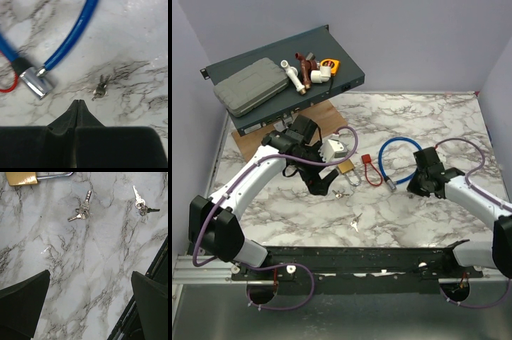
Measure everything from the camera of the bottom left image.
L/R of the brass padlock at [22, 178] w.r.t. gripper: left
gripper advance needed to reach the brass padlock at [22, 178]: 15.3 centimetres
